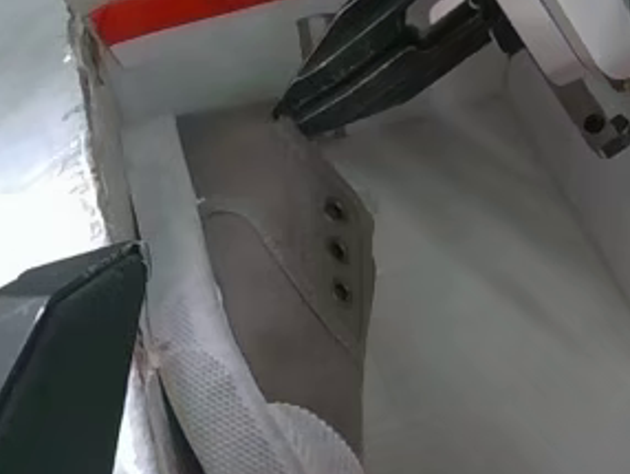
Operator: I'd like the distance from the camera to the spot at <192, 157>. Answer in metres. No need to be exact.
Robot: 0.25 metres
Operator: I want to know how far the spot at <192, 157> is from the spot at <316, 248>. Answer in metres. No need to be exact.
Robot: 0.05 metres
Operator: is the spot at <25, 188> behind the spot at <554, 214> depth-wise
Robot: No
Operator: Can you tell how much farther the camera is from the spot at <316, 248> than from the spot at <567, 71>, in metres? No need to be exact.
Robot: 0.03 metres
